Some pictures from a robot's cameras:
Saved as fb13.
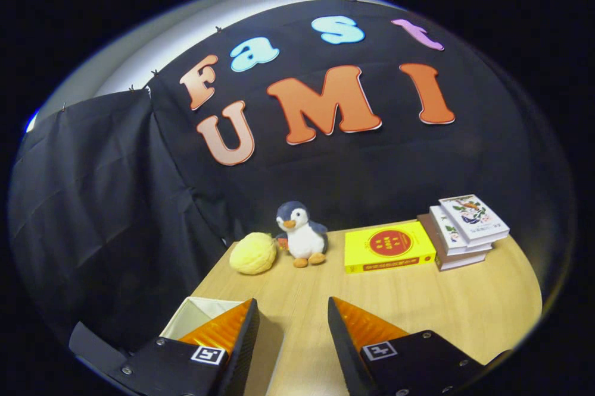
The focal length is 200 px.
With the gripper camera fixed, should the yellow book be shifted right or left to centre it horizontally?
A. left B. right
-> A
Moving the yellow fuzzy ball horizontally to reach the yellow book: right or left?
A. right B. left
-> A
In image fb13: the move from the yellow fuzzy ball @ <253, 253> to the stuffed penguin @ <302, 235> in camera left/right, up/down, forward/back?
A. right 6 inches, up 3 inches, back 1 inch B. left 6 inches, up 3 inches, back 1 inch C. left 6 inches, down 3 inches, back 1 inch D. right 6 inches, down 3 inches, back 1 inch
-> A
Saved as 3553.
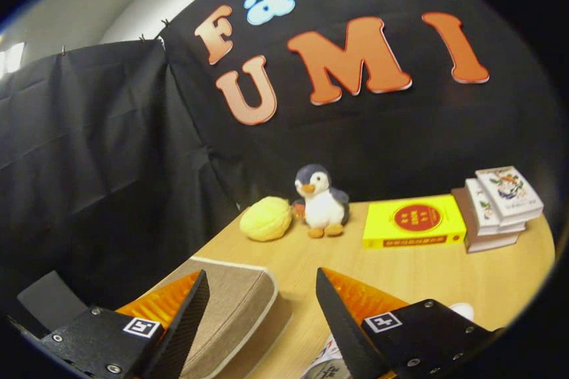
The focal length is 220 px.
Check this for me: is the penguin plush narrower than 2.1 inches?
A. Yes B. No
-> B
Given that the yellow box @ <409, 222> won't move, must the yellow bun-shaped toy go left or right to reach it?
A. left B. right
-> B
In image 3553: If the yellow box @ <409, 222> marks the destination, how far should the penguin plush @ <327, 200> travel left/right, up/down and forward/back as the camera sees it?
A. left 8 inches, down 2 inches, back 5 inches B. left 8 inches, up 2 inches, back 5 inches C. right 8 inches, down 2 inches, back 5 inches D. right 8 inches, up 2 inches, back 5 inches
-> C
